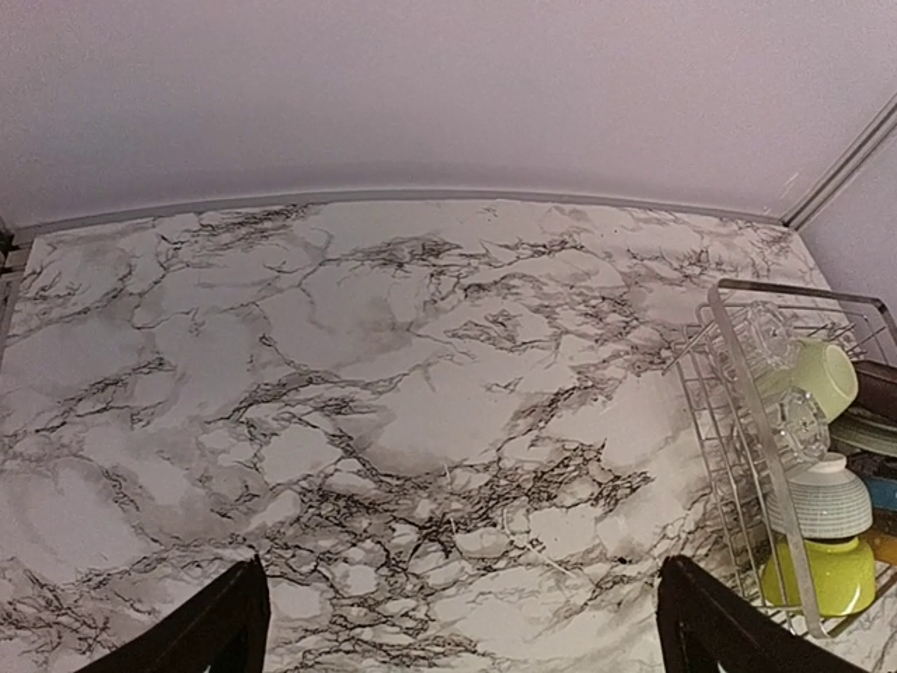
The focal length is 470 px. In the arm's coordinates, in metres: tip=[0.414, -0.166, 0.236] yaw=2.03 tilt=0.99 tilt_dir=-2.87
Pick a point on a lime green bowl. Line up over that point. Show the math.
Lime green bowl: at (843, 567)
Spot straight below the gripper: (374, 600)
Offset right in the picture ≈ 0.339 m
Offset up in the picture ≈ -0.019 m (measured parallel to the ground, though from here the point appears above the landing spot)
Picture right, in the arm's axes = (cos(yaw), sin(yaw)) = (cos(2.03), sin(2.03)) = (-0.443, 0.896)
Picture up, in the arm's axes = (-sin(yaw), cos(yaw)) = (-0.896, -0.443)
Move = offset right · picture right + offset up · picture up = 0.339 · (-0.443, 0.896) + (-0.019) · (-0.896, -0.443) = (-0.133, 0.312) m
Goal = tip + move = (0.414, -0.166) + (-0.133, 0.312) = (0.281, 0.146) m
Length of the move = √((-0.133)² + 0.312²) = 0.339 m
Lined up before the move (within 0.02 m)? 0.339 ≥ 0.02, so no
